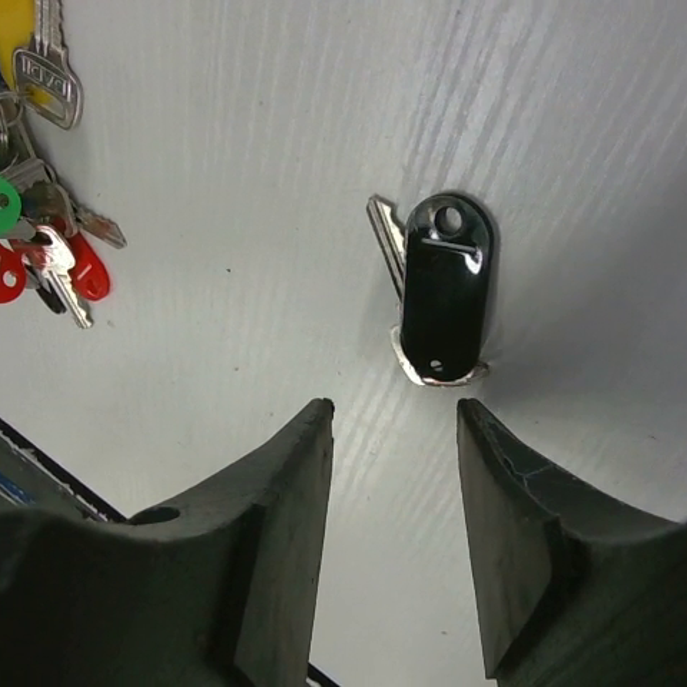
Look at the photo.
Query: What's the remaining forward stroke to the silver key at <40, 63>? In cm, please.
Result: 9.3
Query: Sideways, where's the silver key at <40, 63> compared to the fingertips? In cm, please.
Result: left: 10.8
